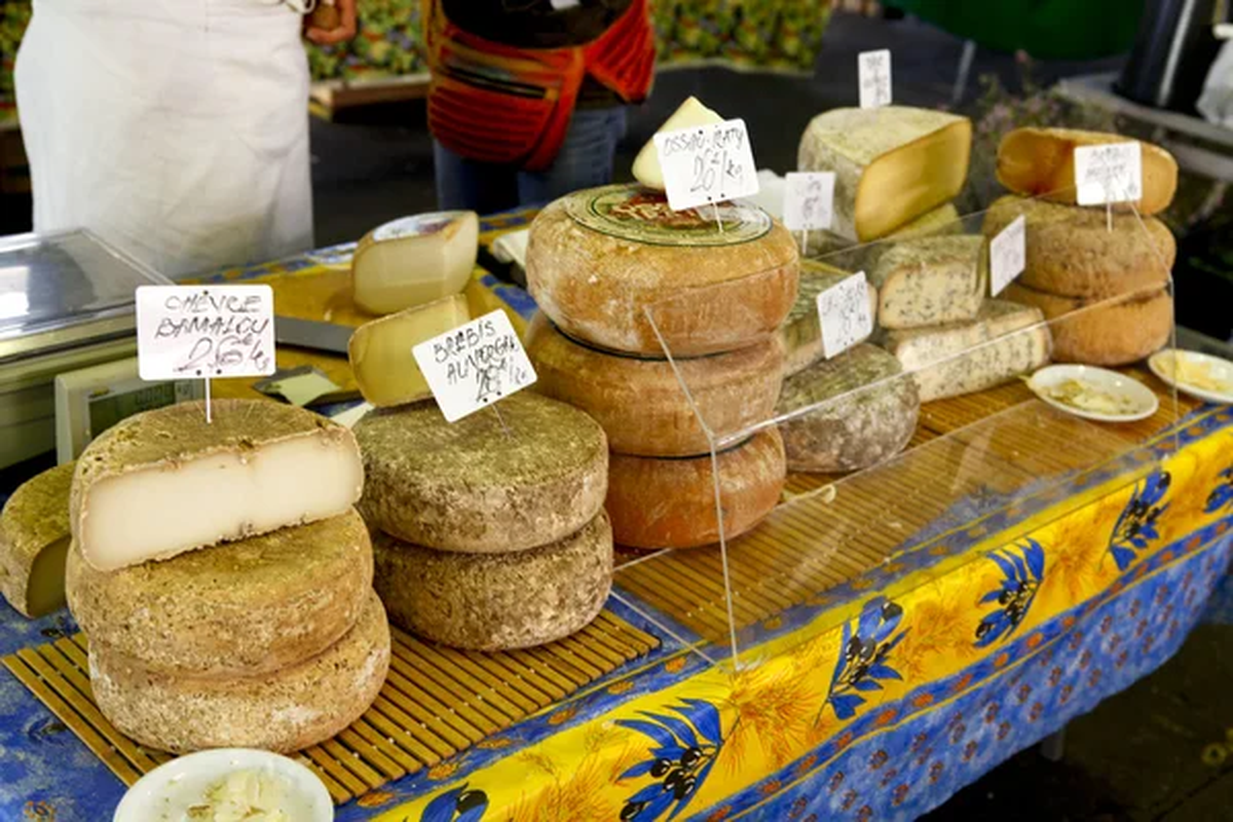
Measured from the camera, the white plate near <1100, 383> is 2.22 metres away.
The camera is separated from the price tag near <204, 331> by 1.52 metres.
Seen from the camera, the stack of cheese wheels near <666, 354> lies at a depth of 1.69 metres.
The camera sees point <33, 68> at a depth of 2.42 metres.
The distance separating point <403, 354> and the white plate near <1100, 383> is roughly 0.92 metres.
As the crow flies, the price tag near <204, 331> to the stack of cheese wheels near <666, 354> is 0.41 metres.
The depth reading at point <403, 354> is 1.69 metres.
